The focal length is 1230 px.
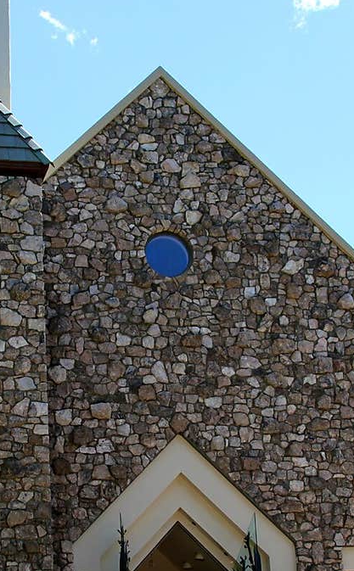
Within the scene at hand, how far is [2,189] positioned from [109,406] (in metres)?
3.05

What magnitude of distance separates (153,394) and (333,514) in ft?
9.30

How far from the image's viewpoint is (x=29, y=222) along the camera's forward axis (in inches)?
597

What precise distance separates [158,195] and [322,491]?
179 inches

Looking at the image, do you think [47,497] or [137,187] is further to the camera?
[137,187]

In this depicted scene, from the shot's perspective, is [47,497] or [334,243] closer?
[47,497]

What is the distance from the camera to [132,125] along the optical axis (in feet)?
56.1

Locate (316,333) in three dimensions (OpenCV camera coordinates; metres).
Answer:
(1.90, 0.65, 16.82)

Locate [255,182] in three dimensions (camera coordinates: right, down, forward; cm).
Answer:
(109, -143, 1736)

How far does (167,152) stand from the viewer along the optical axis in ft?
56.1

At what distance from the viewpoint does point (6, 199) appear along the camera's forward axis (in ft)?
49.8

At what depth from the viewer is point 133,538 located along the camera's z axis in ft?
50.5

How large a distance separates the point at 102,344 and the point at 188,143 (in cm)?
323

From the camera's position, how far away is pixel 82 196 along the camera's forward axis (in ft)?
54.0

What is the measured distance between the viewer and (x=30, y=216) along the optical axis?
49.9ft

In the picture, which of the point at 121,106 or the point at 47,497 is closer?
the point at 47,497

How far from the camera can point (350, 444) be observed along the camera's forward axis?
16412mm

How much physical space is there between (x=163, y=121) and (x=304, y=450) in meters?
4.95

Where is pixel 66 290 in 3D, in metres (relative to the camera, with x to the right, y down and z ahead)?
(-1.44, 0.07, 16.00)

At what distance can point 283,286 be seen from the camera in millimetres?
16966

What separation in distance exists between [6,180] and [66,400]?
2.85 m
